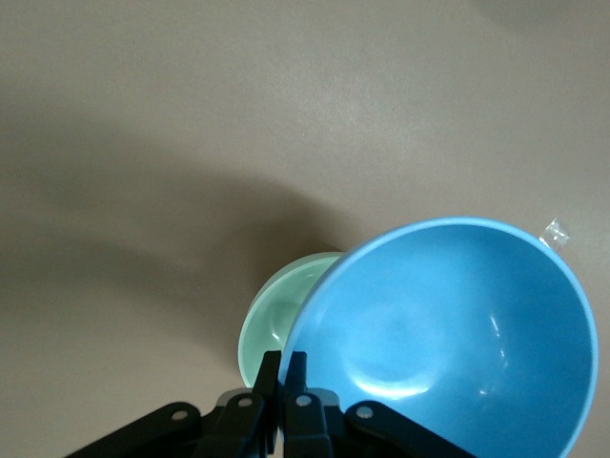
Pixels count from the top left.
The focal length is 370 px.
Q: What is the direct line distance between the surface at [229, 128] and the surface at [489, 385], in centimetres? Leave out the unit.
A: 21.8
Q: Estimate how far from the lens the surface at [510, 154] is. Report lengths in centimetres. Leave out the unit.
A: 30.8
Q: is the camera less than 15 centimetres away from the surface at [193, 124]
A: nope
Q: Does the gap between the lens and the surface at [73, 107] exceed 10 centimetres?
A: yep
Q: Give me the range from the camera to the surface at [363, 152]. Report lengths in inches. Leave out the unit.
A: 11.1
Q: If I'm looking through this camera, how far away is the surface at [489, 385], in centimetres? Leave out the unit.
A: 17.2
